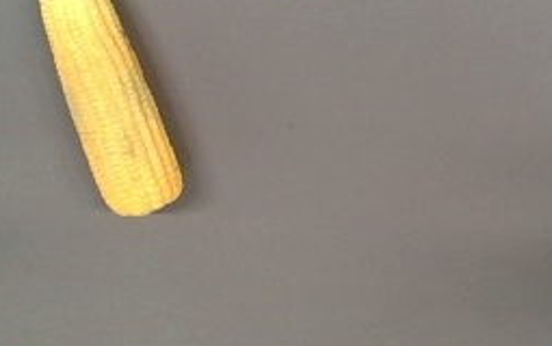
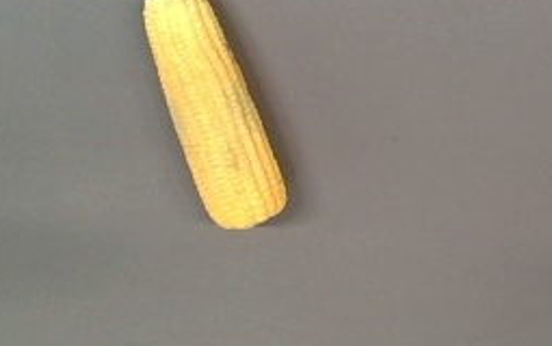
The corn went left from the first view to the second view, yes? No
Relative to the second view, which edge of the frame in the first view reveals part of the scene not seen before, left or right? Right
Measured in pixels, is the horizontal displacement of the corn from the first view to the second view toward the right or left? Right
